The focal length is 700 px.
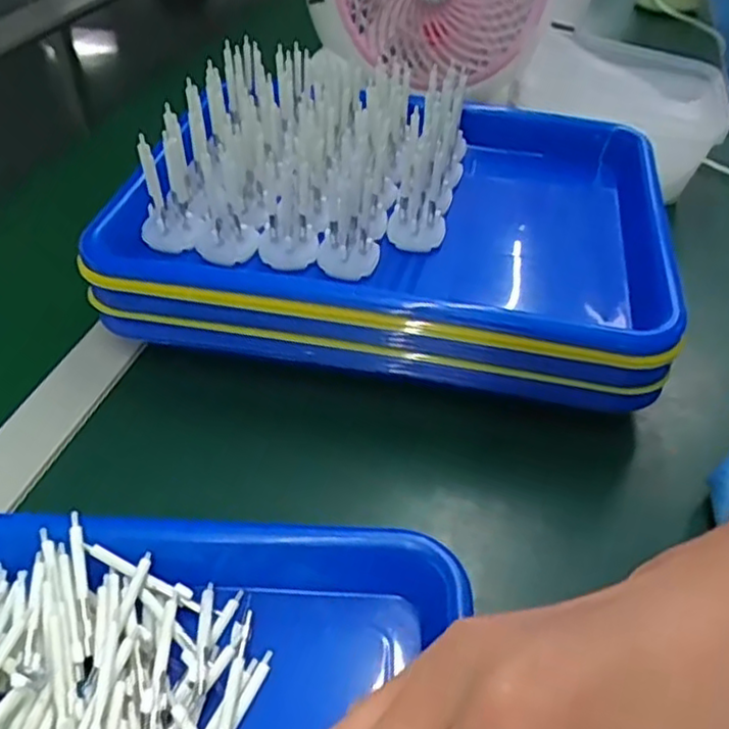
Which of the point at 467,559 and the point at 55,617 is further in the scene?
the point at 467,559

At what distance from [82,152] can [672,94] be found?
1171 mm

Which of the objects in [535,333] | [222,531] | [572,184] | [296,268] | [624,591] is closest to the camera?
[624,591]

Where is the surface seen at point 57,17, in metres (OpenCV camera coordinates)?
(-0.522, -0.589, 1.185)

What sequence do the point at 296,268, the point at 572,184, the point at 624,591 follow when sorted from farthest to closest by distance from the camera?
1. the point at 572,184
2. the point at 296,268
3. the point at 624,591

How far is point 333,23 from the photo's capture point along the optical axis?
0.579 meters

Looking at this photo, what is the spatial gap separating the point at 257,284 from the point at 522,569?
19.5 cm

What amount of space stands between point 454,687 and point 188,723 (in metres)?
0.125

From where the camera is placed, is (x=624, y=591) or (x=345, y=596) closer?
(x=624, y=591)

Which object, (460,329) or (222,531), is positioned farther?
(460,329)

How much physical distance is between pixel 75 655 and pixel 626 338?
0.916ft

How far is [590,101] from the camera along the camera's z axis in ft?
1.715

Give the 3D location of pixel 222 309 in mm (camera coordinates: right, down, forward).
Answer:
(-77, -29, 374)

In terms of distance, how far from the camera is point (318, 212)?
1.402ft

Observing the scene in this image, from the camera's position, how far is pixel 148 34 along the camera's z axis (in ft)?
5.425

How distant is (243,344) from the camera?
387 mm

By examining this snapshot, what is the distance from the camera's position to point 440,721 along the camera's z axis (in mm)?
177

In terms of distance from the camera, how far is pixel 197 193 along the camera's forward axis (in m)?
0.401

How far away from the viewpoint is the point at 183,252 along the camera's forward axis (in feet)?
1.349

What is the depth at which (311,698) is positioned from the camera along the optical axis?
0.278 metres

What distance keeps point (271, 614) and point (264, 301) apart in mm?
155

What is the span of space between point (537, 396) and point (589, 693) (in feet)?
0.715

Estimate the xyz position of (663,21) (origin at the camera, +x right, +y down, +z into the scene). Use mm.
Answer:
(276, -317, 644)
